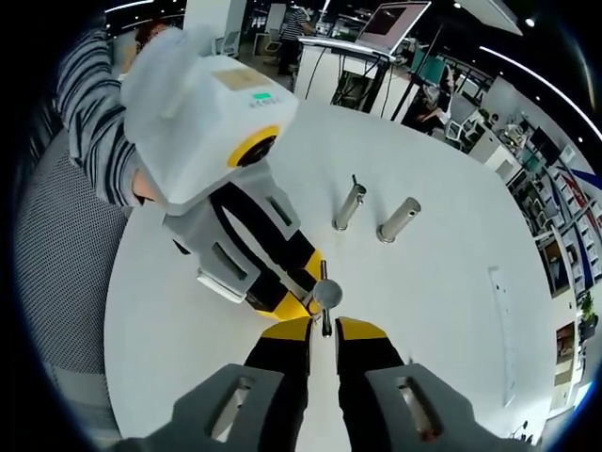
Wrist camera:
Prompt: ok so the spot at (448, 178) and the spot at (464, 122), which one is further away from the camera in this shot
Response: spot at (464, 122)

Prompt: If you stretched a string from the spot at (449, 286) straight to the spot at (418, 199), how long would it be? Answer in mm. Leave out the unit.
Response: 152

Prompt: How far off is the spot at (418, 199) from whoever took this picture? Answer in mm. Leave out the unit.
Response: 298

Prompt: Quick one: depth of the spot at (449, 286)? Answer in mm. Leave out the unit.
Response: 219

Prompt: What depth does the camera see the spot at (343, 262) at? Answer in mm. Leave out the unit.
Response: 207

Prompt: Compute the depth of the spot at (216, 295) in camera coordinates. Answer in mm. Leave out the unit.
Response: 160

